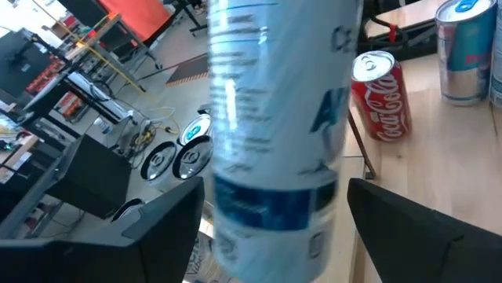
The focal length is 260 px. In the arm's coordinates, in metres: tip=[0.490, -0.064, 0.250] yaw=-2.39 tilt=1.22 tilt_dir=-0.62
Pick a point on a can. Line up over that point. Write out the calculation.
Can: at (274, 118)
Spot straight below the gripper: (276, 188)
Error right in the image ≈ 0.014 m
Error up in the image ≈ 0.002 m
Image right, in the arm's axes = (cos(yaw), sin(yaw)) = (cos(-2.39), sin(-2.39)) = (-0.731, -0.683)
Image up, in the arm's axes = (-sin(yaw), cos(yaw)) = (0.683, -0.731)
Move = error right · image right + error up · image up = 0.014 · (-0.731, -0.683) + 0.002 · (0.683, -0.731) = (-0.009, -0.011) m
Target = tip + move = (0.490, -0.064) + (-0.009, -0.011) = (0.481, -0.075) m
Length of the move = √((-0.009)² + (-0.011)²) = 0.014 m
Lined up to begin with (within 0.02 m)? 0.014 < 0.02, so yes
